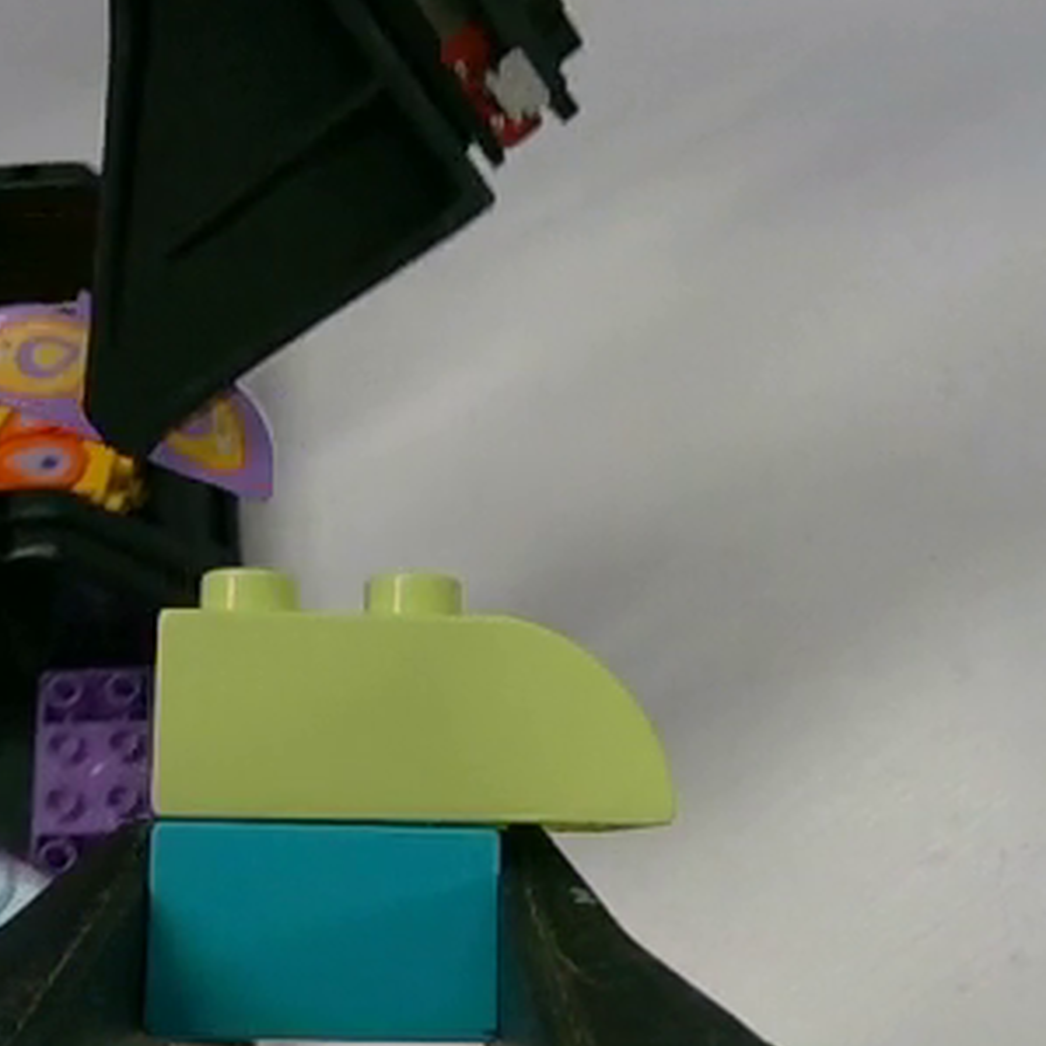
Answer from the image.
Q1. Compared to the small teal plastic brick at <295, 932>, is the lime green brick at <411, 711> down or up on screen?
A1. Up

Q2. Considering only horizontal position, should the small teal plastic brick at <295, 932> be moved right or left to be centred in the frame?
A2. Right

